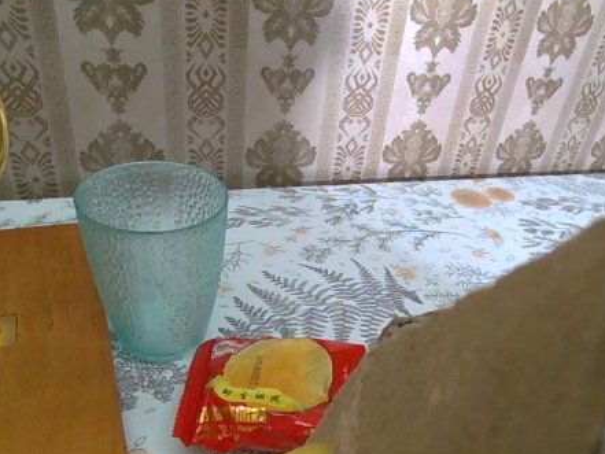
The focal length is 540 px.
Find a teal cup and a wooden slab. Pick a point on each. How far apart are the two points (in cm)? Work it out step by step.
Teal cup: pixel (152, 217), depth ≈ 31.3 cm
Wooden slab: pixel (8, 431), depth ≈ 24.4 cm
Offset in the image plane ≈ 11.4 cm
Depth offset = 31.3 − 24.4 = 6.9 cm
Straight-line distance = √(offset in the image plane² + depth offset²) = √(11.4² + 6.9²) = 13.3 cm
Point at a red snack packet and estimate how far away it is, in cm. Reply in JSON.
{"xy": [255, 395], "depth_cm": 26.8}
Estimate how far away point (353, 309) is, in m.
0.376
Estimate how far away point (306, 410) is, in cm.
26.6
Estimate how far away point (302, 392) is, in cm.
27.4
